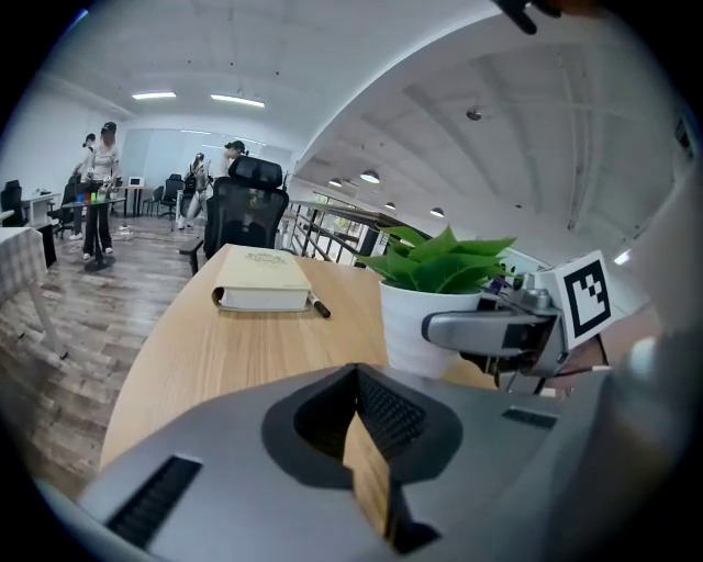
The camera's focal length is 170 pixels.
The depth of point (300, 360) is 20.2 cm.
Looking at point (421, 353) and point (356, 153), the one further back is point (356, 153).
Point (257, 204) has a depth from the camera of 97.0 cm.
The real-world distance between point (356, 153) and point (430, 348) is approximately 658.3 cm.
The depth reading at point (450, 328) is 11.2 cm.
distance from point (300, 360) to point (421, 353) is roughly 15.1 cm
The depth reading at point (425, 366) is 14.5 cm.
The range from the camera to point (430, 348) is 13.5 cm.
